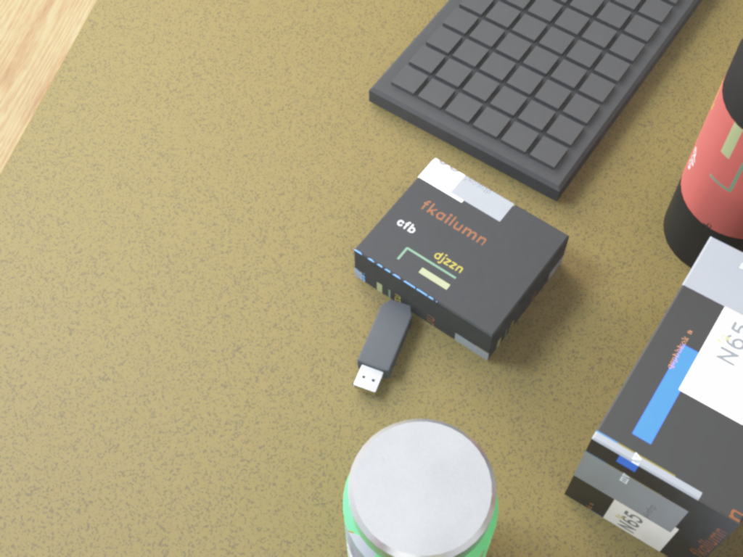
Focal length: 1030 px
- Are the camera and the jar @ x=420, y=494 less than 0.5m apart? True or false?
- True.
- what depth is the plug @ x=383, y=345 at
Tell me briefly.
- Looking through the camera, the plug @ x=383, y=345 is about 0.535m away.
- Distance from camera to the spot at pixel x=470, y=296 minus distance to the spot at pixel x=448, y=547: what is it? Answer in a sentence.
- The distance from the camera to the spot at pixel x=470, y=296 minus the distance to the spot at pixel x=448, y=547 comes out to 0.142m.
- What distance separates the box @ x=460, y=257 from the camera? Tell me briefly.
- The camera is separated from the box @ x=460, y=257 by 0.539m.
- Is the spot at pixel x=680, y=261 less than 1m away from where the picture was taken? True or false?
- True.
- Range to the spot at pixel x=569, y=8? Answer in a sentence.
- In camera coordinates, the spot at pixel x=569, y=8 has a depth of 0.646m.
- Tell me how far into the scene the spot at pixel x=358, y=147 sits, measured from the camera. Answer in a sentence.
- Along the camera's viewing axis, the spot at pixel x=358, y=147 is 0.611m out.
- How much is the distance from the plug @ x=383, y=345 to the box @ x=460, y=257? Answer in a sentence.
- A straight line from the plug @ x=383, y=345 to the box @ x=460, y=257 would be 0.061m long.
